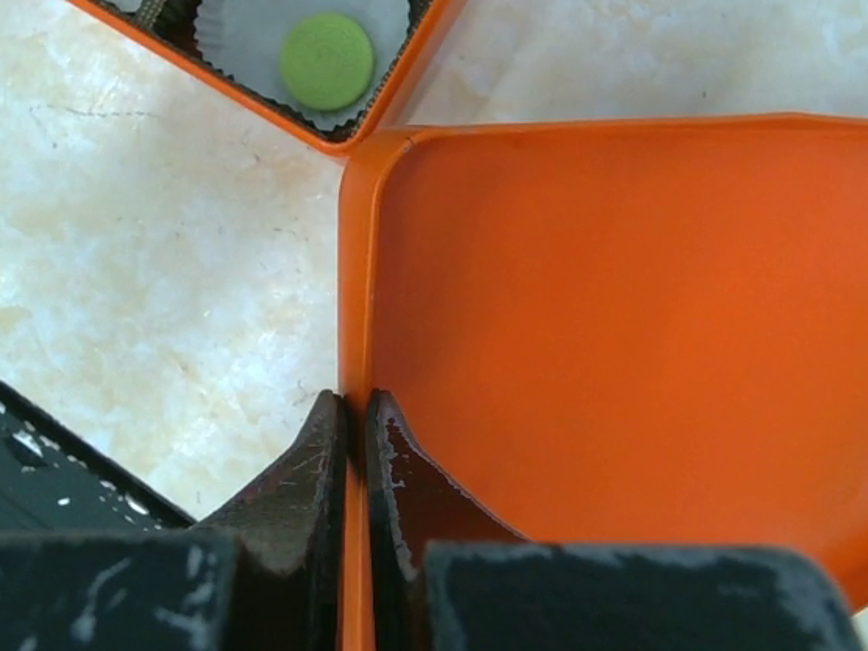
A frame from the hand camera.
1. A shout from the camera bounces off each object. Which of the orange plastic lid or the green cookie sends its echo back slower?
the green cookie
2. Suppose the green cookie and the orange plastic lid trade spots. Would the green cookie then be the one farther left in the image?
no
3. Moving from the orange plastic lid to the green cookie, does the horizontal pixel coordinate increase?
no
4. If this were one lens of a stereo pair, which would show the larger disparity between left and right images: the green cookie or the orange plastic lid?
the orange plastic lid
